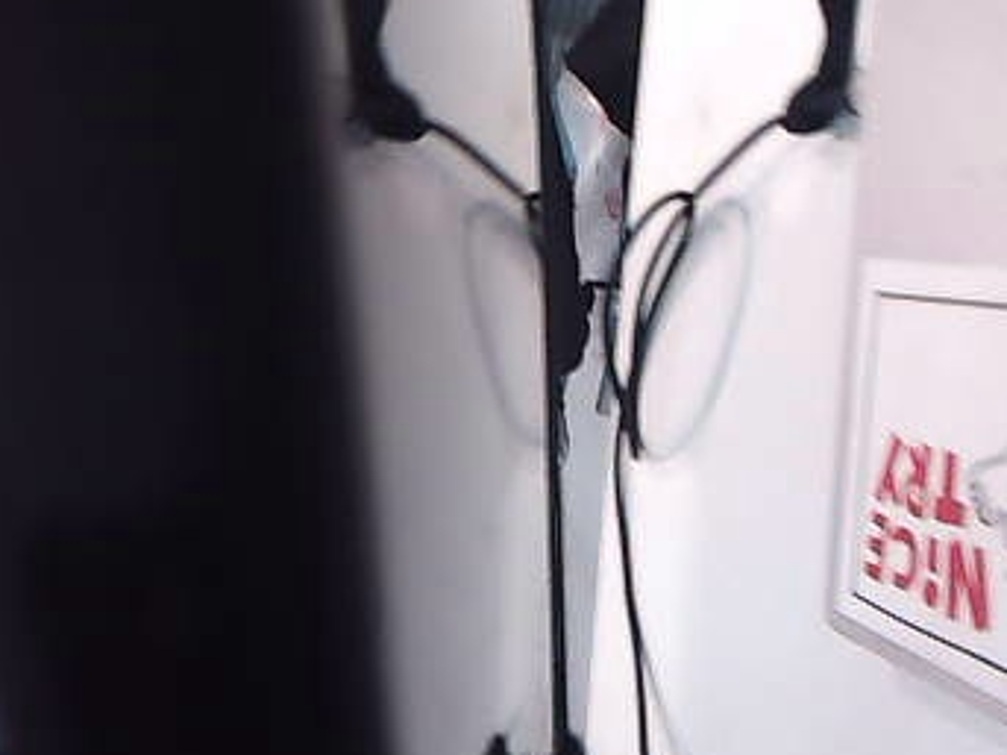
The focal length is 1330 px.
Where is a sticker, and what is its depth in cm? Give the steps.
Location: (982, 362)
Edge pixels: (954, 673), (988, 272)
Size in the image = √((988 - 954)² + (673 - 272)²) = 402 px
True size ≈ 8.9 cm
Depth = focal length · true size / size in the image = 1330 · 8.9 / 402 = 29.4 cm
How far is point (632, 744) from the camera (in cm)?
50.0
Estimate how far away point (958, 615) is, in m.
0.295
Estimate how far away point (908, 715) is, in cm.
34.2
